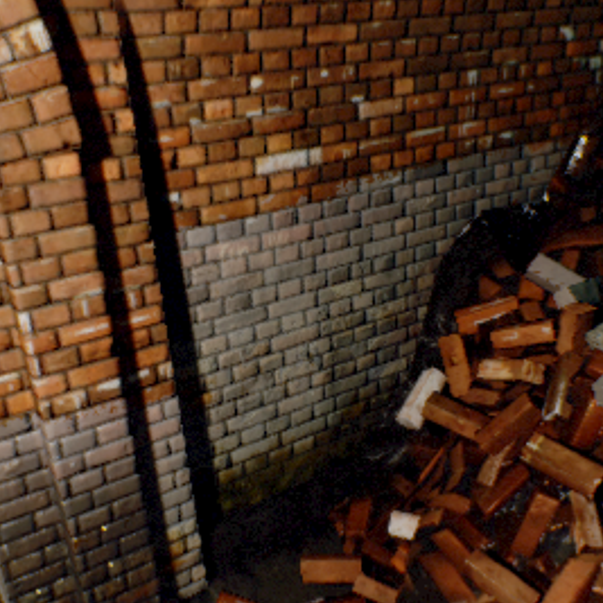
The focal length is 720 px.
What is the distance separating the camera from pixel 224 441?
147 inches

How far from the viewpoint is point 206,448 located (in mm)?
3682

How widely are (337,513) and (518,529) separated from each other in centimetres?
123

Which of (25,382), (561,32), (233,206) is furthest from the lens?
(561,32)

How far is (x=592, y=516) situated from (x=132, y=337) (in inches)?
81.5

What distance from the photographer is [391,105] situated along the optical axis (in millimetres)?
3847

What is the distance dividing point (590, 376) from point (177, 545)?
6.82 feet

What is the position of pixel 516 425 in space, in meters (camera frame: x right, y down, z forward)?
(0.95, 0.56, 3.25)

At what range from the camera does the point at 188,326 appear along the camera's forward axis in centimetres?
348

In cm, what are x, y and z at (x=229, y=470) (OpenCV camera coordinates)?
(-39, 91, 379)

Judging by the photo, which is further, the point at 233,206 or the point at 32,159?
the point at 233,206

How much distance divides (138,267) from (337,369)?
4.69 feet

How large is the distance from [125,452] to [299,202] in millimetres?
1496

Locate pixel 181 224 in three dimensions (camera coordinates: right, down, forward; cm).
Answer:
(-56, -35, 334)

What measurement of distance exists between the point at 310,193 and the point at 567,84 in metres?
1.98

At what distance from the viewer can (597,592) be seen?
110 inches

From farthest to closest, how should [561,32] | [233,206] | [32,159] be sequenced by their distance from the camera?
[561,32], [233,206], [32,159]

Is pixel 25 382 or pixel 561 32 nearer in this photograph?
pixel 25 382

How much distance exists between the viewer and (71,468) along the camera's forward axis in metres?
2.98

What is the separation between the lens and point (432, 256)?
429 centimetres

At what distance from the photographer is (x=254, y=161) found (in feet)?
11.4

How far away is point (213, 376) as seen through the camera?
3614mm

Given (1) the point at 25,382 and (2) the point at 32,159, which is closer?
(2) the point at 32,159
